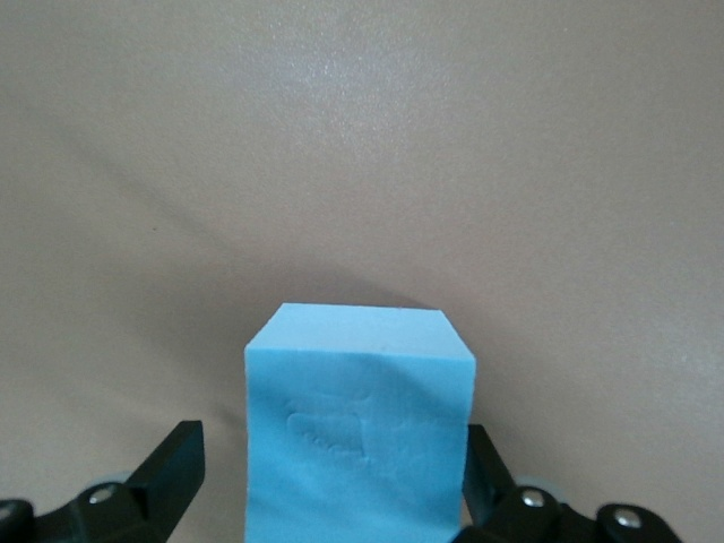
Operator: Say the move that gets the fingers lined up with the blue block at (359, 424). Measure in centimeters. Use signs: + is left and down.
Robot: -0.9, -2.6
